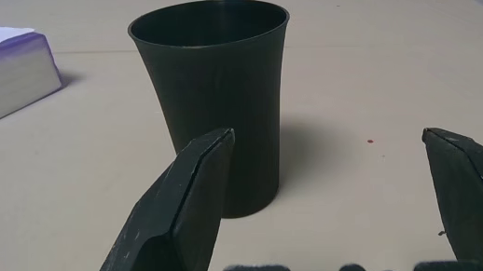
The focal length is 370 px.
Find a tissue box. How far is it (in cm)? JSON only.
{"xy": [29, 76], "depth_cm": 35.1}
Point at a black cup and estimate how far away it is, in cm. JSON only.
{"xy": [212, 53], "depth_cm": 16.0}
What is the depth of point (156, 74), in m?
0.175
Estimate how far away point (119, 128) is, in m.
0.315
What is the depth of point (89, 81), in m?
0.399
